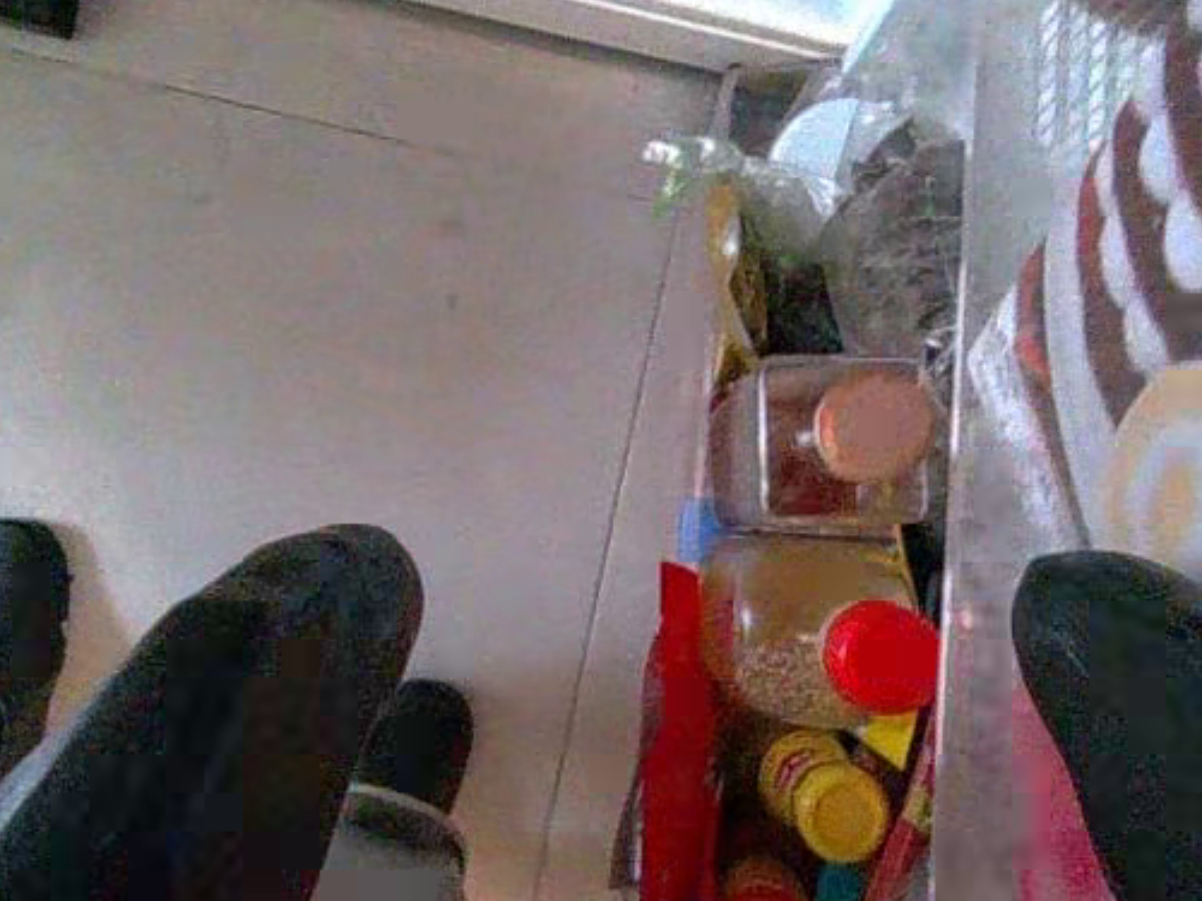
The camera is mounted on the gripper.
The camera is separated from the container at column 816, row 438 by 35.1 centimeters.
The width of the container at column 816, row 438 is 8.6 centimeters.
